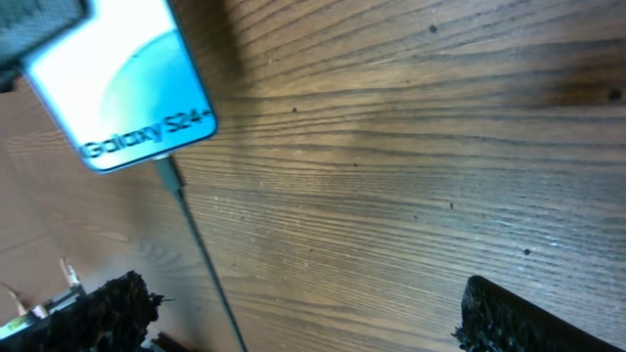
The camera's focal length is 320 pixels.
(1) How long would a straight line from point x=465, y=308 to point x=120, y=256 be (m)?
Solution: 0.553 metres
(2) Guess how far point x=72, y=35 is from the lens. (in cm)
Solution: 14.5 centimetres
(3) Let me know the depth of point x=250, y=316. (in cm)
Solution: 32.7 centimetres
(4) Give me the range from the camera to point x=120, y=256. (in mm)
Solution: 510 millimetres
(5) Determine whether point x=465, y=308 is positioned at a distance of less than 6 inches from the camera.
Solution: yes
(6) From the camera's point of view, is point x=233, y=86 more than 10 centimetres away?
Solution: yes
